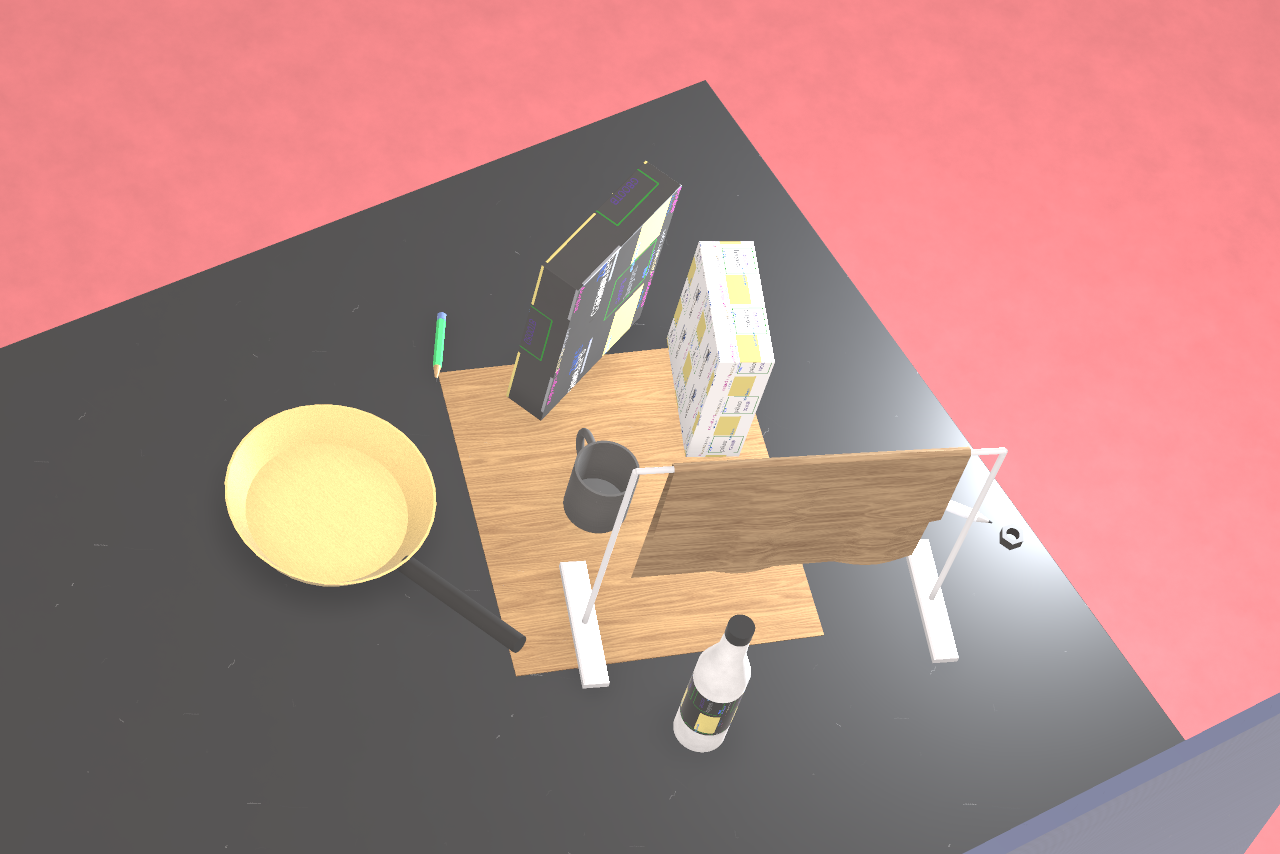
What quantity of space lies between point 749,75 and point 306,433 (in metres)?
1.771

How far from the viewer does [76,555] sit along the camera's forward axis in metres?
3.961

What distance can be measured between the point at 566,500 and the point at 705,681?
0.344 m

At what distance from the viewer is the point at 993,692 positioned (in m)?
4.083

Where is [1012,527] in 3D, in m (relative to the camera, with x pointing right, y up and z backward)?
(0.440, -0.119, -4.196)

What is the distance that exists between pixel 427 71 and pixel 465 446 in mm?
1538

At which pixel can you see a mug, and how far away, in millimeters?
(598, 483), 4134 millimeters

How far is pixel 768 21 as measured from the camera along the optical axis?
573.6 cm

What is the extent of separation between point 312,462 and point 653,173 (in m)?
0.513

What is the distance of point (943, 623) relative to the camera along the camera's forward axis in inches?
161.64

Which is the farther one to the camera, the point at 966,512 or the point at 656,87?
the point at 656,87

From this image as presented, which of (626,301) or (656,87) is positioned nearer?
(626,301)

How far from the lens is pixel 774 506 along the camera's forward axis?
12.646ft

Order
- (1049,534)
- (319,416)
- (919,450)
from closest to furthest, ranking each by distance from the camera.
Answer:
(919,450) → (319,416) → (1049,534)

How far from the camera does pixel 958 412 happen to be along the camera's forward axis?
17.650ft

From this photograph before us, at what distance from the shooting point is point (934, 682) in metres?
4.076

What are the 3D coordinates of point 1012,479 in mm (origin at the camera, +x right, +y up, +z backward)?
(559, -79, -5330)

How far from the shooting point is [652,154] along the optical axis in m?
4.421

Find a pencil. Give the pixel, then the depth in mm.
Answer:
[439,343], 4195 mm
